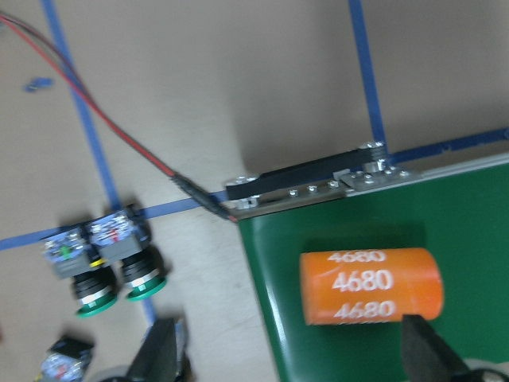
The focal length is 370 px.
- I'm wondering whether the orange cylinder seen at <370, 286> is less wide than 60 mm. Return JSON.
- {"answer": true}
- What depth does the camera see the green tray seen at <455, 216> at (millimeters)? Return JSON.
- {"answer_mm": 255}
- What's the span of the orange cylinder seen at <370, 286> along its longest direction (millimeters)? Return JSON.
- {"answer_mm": 89}
